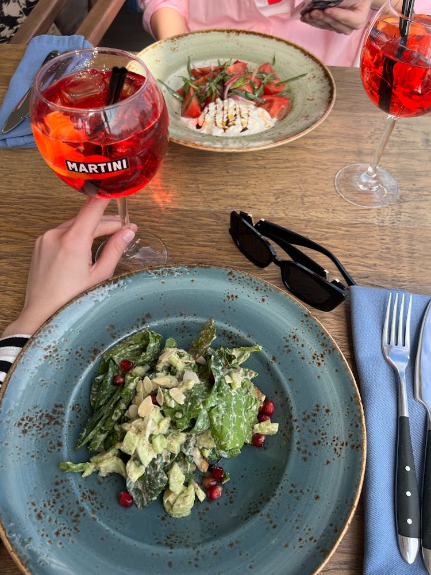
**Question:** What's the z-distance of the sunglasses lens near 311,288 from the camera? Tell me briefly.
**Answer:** It's 58.9 centimetres away.

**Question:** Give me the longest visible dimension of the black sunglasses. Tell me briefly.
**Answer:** 12.8 centimetres.

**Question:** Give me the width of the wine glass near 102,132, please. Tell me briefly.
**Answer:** Somewhere near 10.6 centimetres.

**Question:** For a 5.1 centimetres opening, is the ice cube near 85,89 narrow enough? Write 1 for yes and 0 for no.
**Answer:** 1

